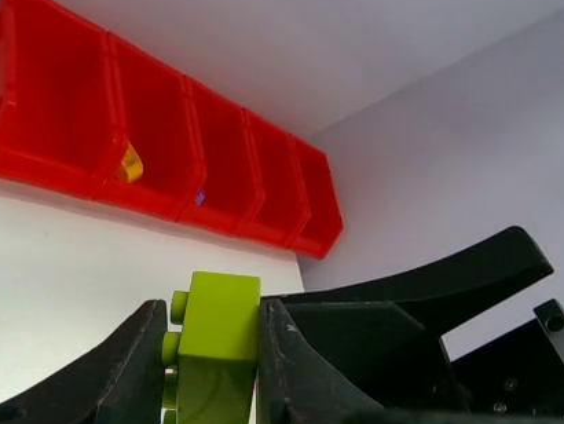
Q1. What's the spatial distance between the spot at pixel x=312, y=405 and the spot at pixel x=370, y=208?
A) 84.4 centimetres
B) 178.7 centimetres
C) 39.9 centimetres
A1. A

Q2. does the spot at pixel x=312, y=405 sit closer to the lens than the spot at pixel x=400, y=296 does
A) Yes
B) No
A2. A

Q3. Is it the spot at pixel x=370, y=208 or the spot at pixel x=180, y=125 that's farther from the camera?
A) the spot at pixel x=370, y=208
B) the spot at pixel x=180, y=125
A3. A

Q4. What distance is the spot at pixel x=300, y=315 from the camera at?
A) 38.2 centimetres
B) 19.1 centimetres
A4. B

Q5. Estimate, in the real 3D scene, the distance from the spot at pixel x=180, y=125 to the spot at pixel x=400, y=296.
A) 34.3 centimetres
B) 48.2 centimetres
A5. B

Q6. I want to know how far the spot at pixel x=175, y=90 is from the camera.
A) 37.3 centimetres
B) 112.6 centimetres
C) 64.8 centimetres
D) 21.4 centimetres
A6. C

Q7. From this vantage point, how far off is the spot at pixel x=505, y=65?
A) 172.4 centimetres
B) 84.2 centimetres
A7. B

